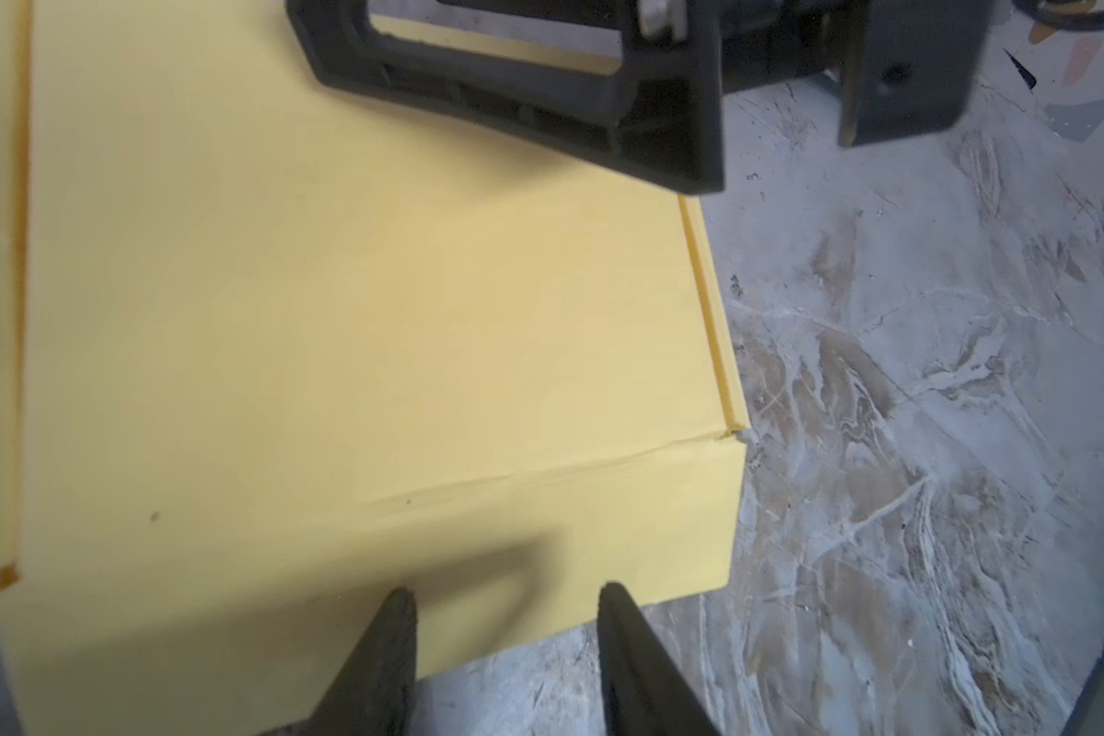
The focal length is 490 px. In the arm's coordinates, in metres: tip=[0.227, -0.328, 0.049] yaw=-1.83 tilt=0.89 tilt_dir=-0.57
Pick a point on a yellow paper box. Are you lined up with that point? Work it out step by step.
Yellow paper box: at (347, 334)
Going straight down, the gripper lands at: (484, 616)
Gap right in the picture ≈ -0.035 m
Gap up in the picture ≈ 0.049 m
Picture right, in the arm's axes = (cos(yaw), sin(yaw)) = (cos(-1.83), sin(-1.83)) = (-0.256, -0.967)
Picture up, in the arm's axes = (-sin(yaw), cos(yaw)) = (0.967, -0.256)
Move = gap right × picture right + gap up × picture up = -0.035 × (-0.256, -0.967) + 0.049 × (0.967, -0.256) = (0.056, 0.021) m
Goal = tip + move = (0.227, -0.328) + (0.056, 0.021) = (0.283, -0.307) m
Length of the move = √(0.056² + 0.021²) = 0.060 m
Lined up (within 0.02 m)? 0.060 ≥ 0.02, so no
